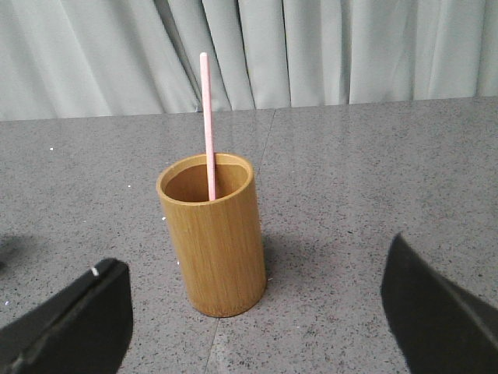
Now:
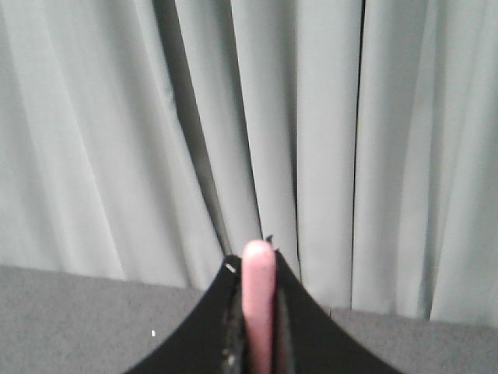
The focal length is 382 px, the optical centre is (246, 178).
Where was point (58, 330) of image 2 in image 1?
[65, 144]
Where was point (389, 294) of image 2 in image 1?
[318, 89]
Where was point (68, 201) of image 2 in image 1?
[51, 51]
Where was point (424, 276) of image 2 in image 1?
[342, 69]
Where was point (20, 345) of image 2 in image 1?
[37, 155]
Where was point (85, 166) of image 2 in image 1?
[60, 14]
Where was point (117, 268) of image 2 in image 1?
[103, 106]
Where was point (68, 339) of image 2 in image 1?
[75, 147]
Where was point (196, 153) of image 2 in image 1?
out of view
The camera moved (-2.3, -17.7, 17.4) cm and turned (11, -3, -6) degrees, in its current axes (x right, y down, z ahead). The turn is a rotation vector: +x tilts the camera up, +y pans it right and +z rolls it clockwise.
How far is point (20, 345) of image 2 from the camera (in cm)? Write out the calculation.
In image 1: (37, 155)
Lens distortion: small
Without the rotation = (37, 155) rotated by (-11, 3, 6) degrees = (62, 208)
Parallax in y = 208 - 345 = -137 px
Pixels from centre = 208 - 178 = 30 px
Depth = (focal length * move down - pixels from centre * move ahead) / parallax = (382 * (-17.7) - 30 * 17.4) / (-137) = (-6761.4 - 522) / (-137) = -7283.4 / (-137) = 53.2 cm
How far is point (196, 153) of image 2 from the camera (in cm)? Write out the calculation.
In image 1: out of view, so can't triangulate
Estimated depth ≈ 54.6 cm
